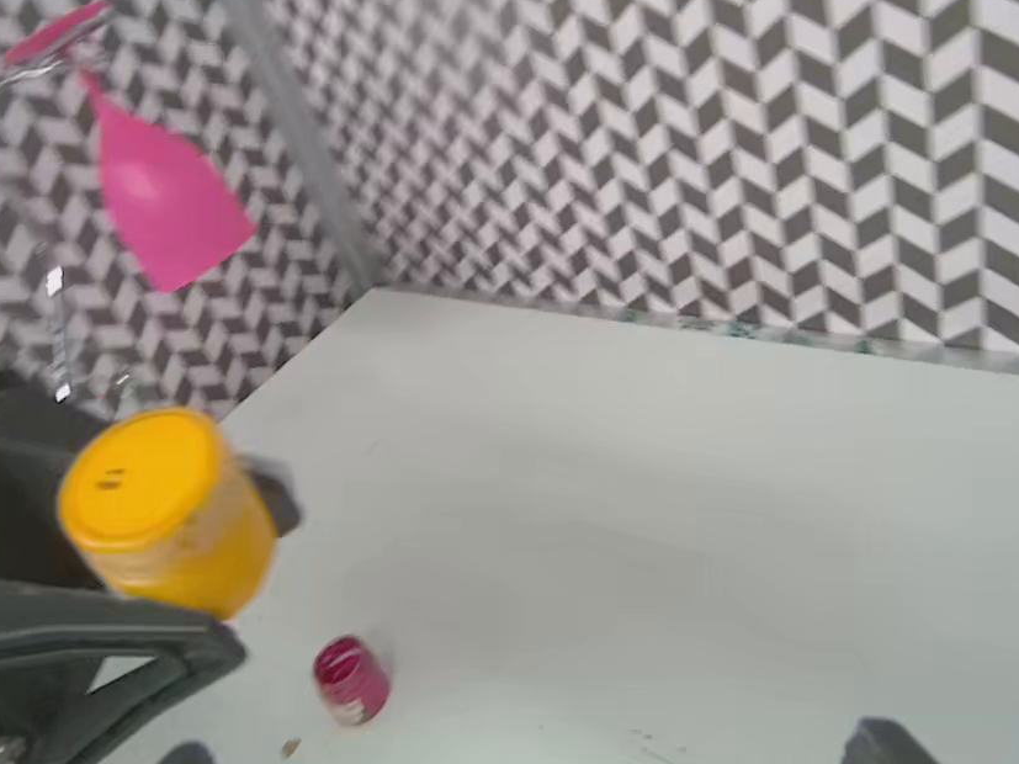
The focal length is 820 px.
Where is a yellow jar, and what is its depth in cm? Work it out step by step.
Position in the image: (162, 509)
Opposite edges: (111, 428), (224, 617)
Size in the image = sqrt((224 - 111)**2 + (617 - 428)**2) = 220 px
True size ~ 4.5 cm
Depth = focal length * true size / size in the image = 820 * 4.5 / 220 = 16.8 cm
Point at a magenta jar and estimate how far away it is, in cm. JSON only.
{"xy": [350, 674], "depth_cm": 43.4}
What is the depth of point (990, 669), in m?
0.366
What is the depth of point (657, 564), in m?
0.468
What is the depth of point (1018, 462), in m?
0.453
